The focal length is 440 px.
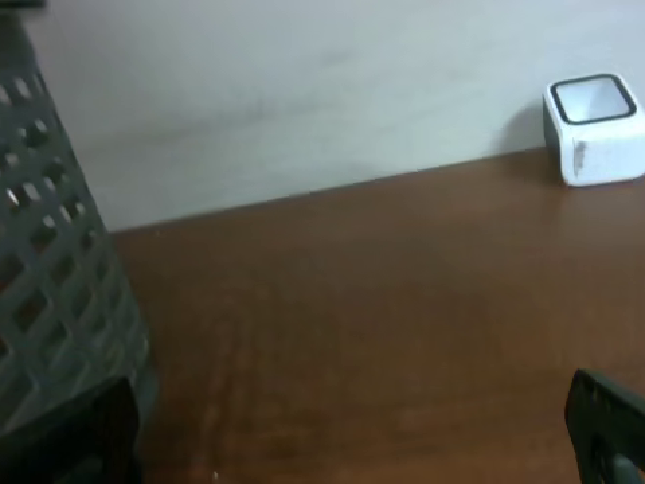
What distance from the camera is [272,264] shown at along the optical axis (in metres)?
0.50

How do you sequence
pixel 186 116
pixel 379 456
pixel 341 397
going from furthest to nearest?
pixel 186 116 → pixel 341 397 → pixel 379 456

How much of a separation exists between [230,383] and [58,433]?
292mm

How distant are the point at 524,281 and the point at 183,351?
308mm

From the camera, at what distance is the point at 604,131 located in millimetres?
432

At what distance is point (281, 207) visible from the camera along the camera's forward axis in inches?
24.58

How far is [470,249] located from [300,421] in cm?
23.2

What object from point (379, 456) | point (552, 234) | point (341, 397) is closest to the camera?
point (379, 456)

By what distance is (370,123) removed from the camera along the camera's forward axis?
1.921 ft

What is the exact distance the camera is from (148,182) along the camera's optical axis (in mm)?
668

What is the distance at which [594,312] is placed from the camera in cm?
31.0

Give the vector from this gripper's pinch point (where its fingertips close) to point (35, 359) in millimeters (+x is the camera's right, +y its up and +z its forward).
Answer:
(-151, -26, 135)

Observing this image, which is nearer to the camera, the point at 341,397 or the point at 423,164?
the point at 341,397

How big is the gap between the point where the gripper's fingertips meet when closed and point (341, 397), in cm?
22.7

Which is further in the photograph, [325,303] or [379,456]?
[325,303]

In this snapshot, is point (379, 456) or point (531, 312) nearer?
point (379, 456)

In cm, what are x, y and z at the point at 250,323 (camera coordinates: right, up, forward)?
(-6.6, -7.6, 41.4)

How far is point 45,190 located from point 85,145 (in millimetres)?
439

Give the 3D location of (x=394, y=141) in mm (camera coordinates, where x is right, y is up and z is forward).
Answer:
(100, 138, 596)

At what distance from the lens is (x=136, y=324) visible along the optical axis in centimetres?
34.4

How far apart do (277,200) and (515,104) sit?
1.160ft

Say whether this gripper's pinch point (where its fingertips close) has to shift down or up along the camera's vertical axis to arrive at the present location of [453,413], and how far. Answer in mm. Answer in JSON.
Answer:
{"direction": "down", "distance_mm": 76}

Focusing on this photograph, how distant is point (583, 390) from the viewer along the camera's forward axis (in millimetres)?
85

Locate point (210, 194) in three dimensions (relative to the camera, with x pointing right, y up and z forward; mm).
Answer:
(-166, 71, 667)

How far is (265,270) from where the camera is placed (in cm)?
48.9

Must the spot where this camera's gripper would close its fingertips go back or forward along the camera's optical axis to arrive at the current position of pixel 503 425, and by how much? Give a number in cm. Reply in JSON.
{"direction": "forward", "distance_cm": 16.1}

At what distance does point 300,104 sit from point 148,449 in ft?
1.43
